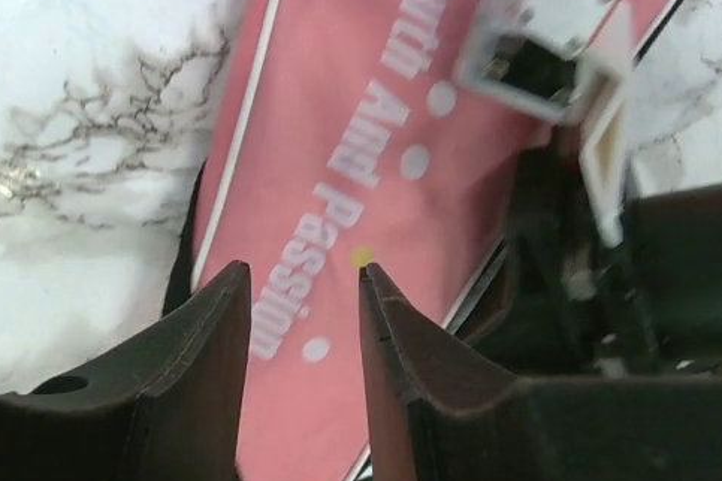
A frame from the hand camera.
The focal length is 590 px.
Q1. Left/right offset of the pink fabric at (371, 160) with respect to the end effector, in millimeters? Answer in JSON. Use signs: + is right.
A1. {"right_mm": 21}

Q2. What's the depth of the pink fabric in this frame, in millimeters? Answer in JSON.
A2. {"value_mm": 206}

